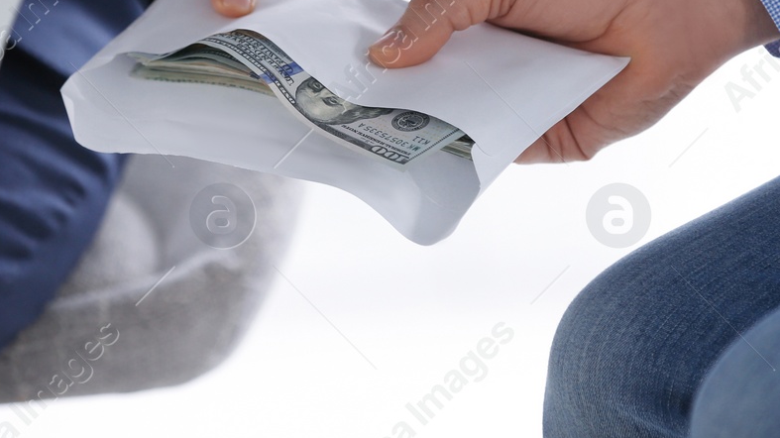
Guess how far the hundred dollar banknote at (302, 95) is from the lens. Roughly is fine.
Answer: roughly 29 inches
